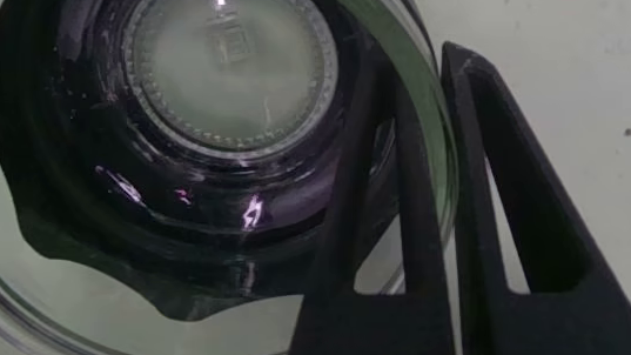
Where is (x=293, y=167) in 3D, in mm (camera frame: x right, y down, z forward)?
(-4, -2, 165)

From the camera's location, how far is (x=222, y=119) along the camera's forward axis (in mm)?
166

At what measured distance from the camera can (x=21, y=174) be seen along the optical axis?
6.47 inches

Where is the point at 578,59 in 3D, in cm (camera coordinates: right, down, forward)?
(5.0, -2.2, 14.0)

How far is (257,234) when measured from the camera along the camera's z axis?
168 millimetres

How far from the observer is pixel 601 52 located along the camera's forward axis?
138 mm

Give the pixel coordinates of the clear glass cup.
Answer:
(230, 319)

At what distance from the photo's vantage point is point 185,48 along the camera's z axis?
0.16 metres

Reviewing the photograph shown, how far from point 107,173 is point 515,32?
9.2cm

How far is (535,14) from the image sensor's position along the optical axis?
13.8 cm

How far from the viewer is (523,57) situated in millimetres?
141

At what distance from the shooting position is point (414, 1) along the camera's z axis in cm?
14.0

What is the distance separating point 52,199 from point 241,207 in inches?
1.57

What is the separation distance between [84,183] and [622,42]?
0.12m

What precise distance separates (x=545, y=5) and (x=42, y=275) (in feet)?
0.41
